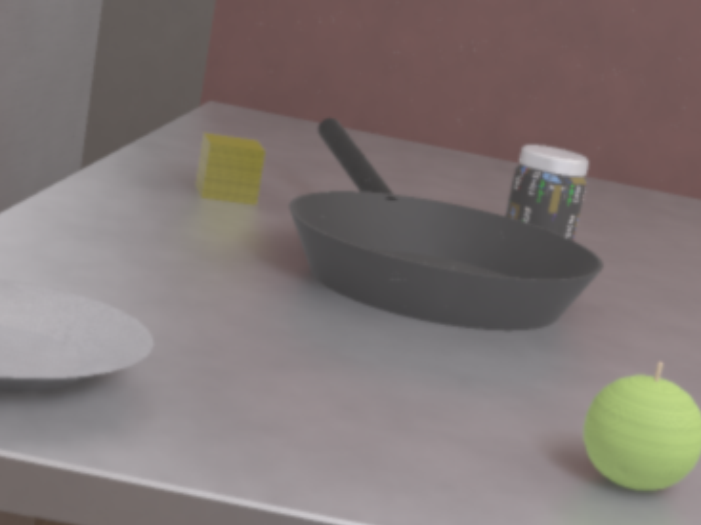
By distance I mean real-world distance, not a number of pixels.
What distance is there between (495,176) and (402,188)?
206 mm

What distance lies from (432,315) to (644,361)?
15.3 centimetres

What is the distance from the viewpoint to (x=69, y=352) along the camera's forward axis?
838mm

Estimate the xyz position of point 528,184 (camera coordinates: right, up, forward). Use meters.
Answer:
(0.151, 0.067, 1.273)

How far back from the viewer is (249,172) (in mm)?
1305

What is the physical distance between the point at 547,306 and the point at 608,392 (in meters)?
0.277

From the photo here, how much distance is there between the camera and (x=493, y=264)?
3.990 ft

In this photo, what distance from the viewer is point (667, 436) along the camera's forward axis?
0.762 meters

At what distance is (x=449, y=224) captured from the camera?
1.235 metres

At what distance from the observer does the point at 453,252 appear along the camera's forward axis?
1.228m

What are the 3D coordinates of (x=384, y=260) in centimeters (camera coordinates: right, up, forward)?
(2.3, 0.1, 102.3)

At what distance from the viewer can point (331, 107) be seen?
1.831 meters

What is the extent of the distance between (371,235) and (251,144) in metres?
0.172

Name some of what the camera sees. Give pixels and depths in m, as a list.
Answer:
- jar (549,189): 1.266 m
- pan (440,247): 1.229 m

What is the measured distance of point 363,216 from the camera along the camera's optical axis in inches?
47.81
